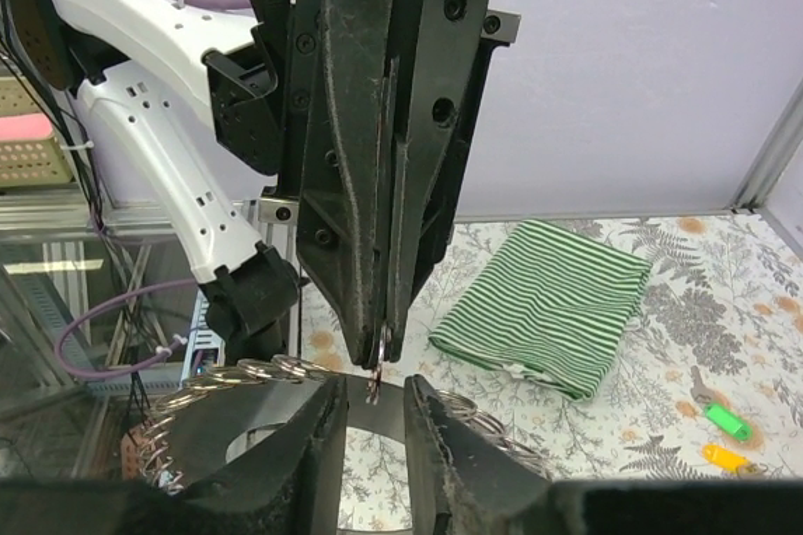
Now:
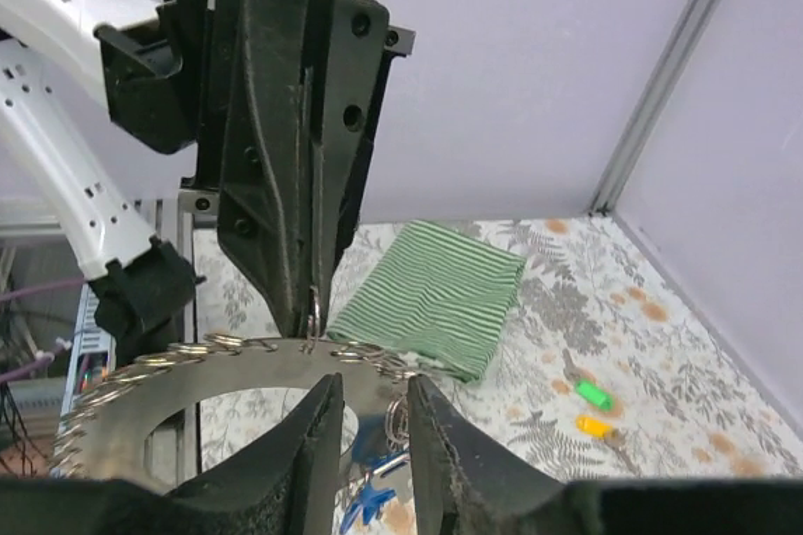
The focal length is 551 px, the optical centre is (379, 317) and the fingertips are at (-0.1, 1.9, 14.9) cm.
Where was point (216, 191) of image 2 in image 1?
[296, 199]
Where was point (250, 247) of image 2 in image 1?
[329, 259]
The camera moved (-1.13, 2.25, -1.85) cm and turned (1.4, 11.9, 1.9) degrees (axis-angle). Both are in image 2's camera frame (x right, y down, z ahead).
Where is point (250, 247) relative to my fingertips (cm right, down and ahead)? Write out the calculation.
Match in image 1: (329, 259)
Lens distortion: small
Corrected for the turn = (329, 259) rotated by (-1.4, -11.9, -1.9) degrees = (208, 274)
Parallax in x = 208 - 250 = -42 px
Pixels from centre = 208 - 379 = -171 px
Depth = (focal length · move right - pixels from centre · move ahead) / parallax = (551 · (-1.13) - (-171) · (-1.85)) / (-42) = (-622.63 - 316.35) / (-42) = -938.98 / (-42) = 22.4 cm
Right of the camera = (x - centre x) · depth / focal length = (250 - 379) · 22.4 / 551 = -5.2 cm
Down from the camera = (y - centre y) · depth / focal length = (247 - 317) · 22.4 / 551 = -2.8 cm
From the fingertips = (right, down, depth) - fingertips = (-5.2, -2.8, 22.4) - (-0.1, 1.9, 14.9) = (-5.1, -4.7, 7.5) cm
Between the fingers? no
